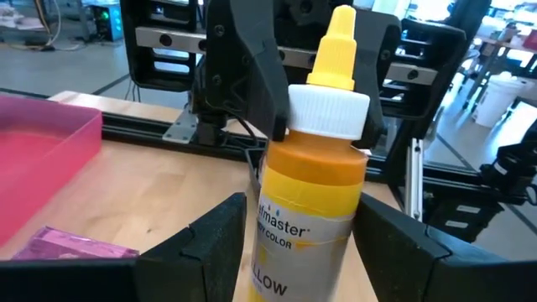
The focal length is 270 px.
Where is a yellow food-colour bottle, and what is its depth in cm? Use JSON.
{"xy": [314, 174], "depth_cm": 8.4}
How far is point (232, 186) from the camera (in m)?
0.449
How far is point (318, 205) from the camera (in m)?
0.086
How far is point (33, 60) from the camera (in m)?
3.047
